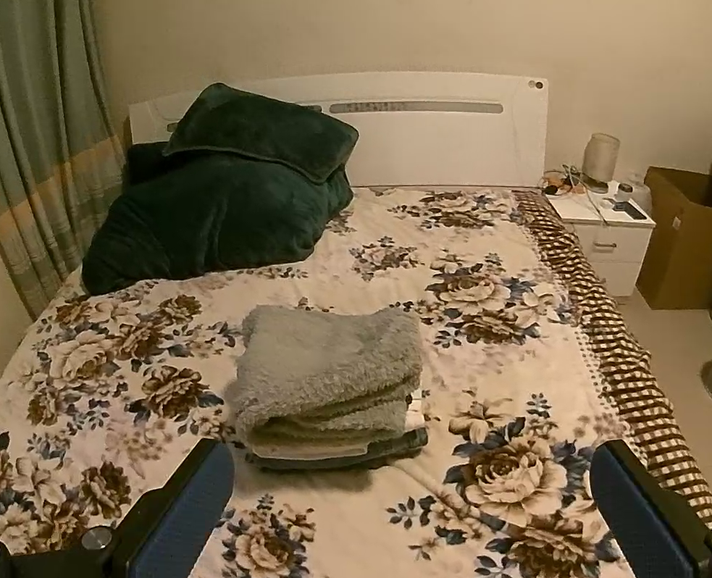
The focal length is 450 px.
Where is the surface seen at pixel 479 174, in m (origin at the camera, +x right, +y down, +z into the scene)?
(0.460, -0.440, 1.607)

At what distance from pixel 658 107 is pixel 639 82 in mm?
146

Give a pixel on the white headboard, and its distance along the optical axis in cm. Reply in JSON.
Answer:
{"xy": [450, 122], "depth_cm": 153.1}

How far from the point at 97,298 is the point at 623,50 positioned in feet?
6.68

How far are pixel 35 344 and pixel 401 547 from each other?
3.562ft

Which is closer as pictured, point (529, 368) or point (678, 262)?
point (529, 368)

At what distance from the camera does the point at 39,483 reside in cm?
67.2

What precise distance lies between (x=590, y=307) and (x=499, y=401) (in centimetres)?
40.1

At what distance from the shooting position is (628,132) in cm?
152.5

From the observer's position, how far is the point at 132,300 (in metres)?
1.15

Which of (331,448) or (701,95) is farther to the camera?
(701,95)

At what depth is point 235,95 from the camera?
1.48 m

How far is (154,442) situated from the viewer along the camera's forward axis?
76.6 cm

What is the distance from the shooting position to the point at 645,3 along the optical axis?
1.20m

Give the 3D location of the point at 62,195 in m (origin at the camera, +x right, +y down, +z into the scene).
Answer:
(-1.107, -0.360, 1.382)

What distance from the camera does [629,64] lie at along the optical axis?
1.36 m

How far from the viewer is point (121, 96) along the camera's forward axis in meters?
1.58

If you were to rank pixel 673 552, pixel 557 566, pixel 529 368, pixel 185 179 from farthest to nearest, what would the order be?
pixel 185 179, pixel 529 368, pixel 557 566, pixel 673 552
